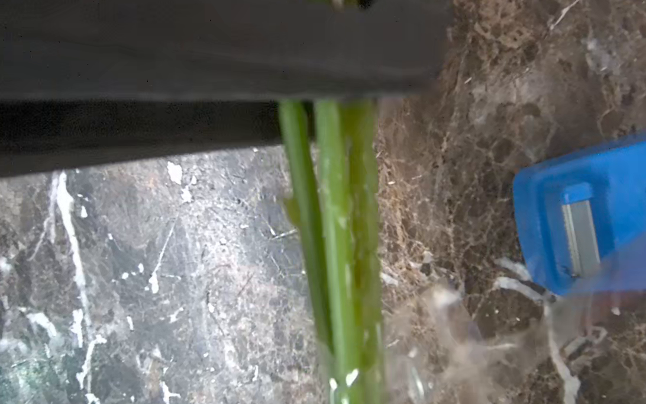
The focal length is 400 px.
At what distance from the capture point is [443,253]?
0.602ft

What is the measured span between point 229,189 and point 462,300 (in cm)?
12.6

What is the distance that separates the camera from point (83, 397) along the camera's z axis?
0.235 meters

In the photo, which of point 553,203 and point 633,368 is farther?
point 633,368

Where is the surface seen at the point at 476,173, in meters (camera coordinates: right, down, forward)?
(0.072, -0.012, 0.179)

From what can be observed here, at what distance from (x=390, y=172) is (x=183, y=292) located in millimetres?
124

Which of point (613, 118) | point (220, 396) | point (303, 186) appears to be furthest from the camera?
point (220, 396)

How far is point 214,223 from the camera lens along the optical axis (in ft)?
0.691

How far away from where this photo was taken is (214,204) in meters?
0.210

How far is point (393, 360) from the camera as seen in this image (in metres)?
0.191

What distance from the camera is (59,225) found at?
0.764 feet

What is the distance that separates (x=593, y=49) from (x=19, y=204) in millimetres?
301

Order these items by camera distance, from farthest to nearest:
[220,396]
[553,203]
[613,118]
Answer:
[220,396] → [613,118] → [553,203]

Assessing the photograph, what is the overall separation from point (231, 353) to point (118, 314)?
67 mm

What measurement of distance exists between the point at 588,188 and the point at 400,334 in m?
0.104

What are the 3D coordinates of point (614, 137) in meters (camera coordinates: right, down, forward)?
(0.129, -0.027, 0.164)

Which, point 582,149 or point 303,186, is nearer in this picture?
point 303,186

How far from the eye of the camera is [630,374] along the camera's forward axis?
0.166m

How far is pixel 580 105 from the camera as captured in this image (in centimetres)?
16.7

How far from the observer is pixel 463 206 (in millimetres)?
181

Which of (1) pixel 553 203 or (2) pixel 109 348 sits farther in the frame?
(2) pixel 109 348

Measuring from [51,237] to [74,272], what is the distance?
23 mm

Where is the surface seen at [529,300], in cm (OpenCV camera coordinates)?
(9.7, 4.3, 17.5)
